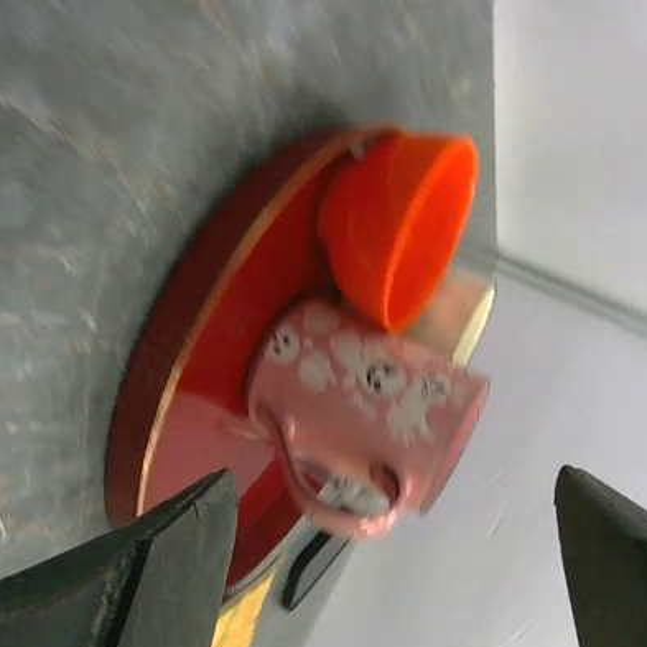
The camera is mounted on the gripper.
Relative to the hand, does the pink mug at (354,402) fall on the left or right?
left
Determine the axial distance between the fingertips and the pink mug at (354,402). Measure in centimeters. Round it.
13
